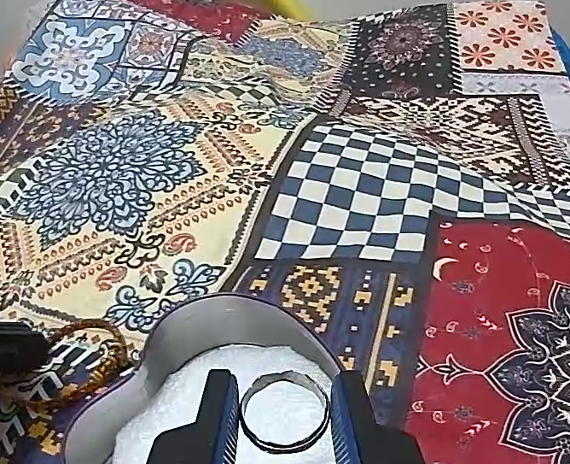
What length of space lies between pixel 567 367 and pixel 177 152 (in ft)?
0.822

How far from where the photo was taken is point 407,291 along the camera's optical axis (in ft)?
0.751

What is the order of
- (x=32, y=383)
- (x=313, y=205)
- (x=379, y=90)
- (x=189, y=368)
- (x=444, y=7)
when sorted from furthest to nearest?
(x=444, y=7) → (x=379, y=90) → (x=313, y=205) → (x=32, y=383) → (x=189, y=368)

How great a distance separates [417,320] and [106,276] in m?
0.157

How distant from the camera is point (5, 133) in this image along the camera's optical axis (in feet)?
1.663

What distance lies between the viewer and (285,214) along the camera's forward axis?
0.284 metres

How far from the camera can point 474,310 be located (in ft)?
0.701

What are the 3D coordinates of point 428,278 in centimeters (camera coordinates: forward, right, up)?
(23.3, 6.5, -2.1)

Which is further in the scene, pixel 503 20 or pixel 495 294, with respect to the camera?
pixel 503 20

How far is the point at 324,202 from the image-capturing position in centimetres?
28.8

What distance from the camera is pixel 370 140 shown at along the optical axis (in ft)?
1.128

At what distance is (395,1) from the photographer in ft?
4.173

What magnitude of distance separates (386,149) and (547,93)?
301 mm

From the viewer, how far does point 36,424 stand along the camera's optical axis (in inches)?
7.70

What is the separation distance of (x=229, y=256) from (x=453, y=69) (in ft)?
1.378

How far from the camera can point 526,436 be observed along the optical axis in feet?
0.529

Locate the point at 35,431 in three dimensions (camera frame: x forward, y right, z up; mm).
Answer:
(192, -105, -83)

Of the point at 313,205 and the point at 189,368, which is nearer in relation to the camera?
the point at 189,368

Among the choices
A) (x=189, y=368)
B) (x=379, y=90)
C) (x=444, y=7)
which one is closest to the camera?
(x=189, y=368)

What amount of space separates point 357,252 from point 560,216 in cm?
14.7

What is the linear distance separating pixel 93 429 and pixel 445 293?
155mm

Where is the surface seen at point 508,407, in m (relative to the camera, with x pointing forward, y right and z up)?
(0.174, 0.082, -0.063)

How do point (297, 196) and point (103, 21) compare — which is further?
point (103, 21)
